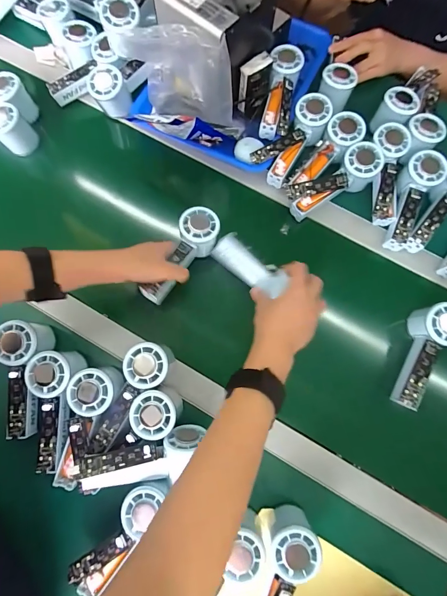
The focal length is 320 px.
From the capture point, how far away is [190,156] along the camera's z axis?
53.9cm

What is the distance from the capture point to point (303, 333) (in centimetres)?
36.3

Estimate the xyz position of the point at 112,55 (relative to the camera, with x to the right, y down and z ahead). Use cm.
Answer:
(-18.0, -39.3, 51.2)

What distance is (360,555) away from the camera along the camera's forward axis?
0.404m

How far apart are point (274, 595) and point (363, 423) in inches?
27.69

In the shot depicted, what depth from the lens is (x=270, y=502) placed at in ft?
1.358

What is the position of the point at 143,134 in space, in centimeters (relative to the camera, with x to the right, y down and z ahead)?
(-14.0, -28.8, 55.5)

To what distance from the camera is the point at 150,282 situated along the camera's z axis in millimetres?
424

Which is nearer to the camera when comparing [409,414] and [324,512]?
[324,512]

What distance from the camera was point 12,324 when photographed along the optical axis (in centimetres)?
41.2

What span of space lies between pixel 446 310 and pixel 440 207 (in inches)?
6.46

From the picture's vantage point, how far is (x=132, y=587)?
0.650 ft

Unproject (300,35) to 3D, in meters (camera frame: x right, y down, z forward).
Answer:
(0.146, -0.496, 0.597)

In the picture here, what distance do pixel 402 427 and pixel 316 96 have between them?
0.883m

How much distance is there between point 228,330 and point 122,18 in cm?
50.6

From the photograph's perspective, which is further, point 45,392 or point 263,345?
point 45,392

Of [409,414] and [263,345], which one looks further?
[409,414]

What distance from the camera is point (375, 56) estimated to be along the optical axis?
55.2cm

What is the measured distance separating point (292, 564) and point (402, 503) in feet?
0.579

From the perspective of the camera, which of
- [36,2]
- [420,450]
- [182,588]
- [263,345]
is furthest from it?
[420,450]

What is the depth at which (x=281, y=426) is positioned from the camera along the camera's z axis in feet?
1.469

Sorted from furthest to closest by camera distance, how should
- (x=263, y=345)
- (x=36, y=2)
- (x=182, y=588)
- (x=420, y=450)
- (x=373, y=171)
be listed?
(x=420, y=450), (x=36, y=2), (x=373, y=171), (x=263, y=345), (x=182, y=588)

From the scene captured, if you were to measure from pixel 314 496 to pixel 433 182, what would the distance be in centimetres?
48.2
